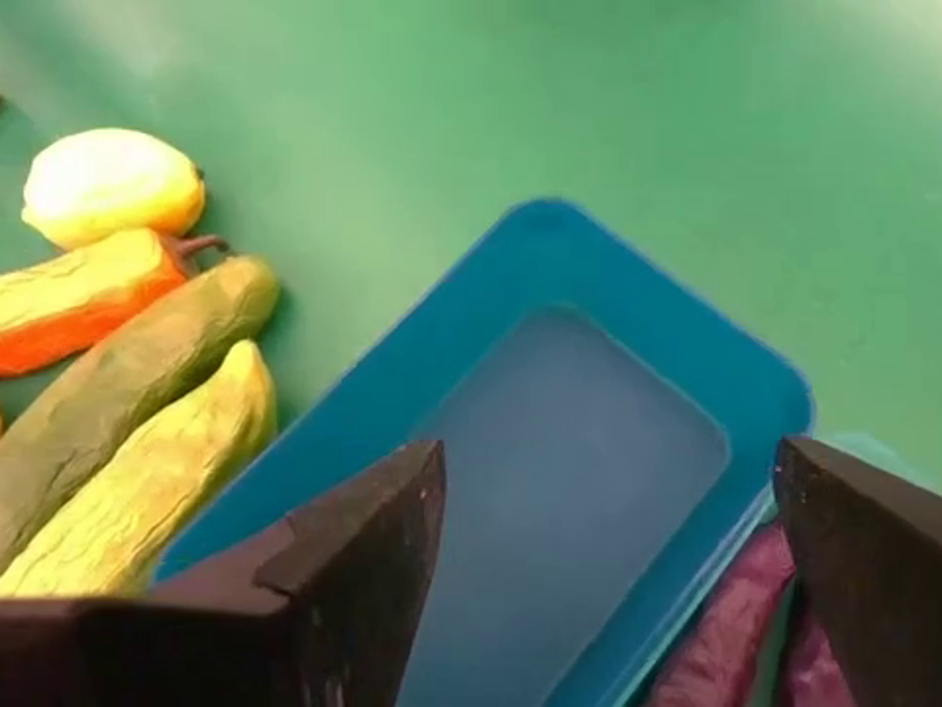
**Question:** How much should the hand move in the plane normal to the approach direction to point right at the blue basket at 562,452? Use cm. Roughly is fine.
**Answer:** Left by 1 cm / down by 8 cm

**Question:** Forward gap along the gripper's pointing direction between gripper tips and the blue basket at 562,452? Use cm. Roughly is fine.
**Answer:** 14 cm

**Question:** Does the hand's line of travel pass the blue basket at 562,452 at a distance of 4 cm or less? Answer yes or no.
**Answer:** No

